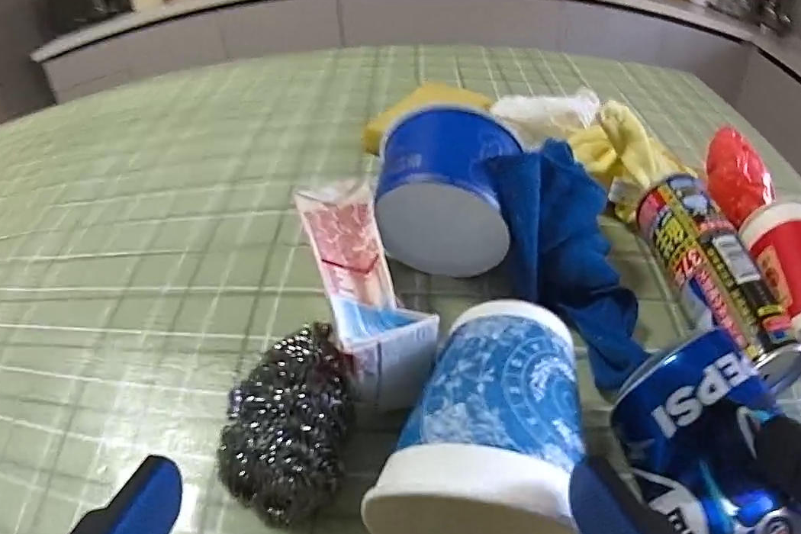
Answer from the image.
Camera's view: is leftward or rightward the way to push the toppled blue-patterned paper cup so it ends up touching the steel wool scourer?
A. leftward
B. rightward
A

In image terms, which way, right or left, should the gripper shift to go from the steel wool scourer over to the toppled blue-patterned paper cup?
A. right
B. left
A

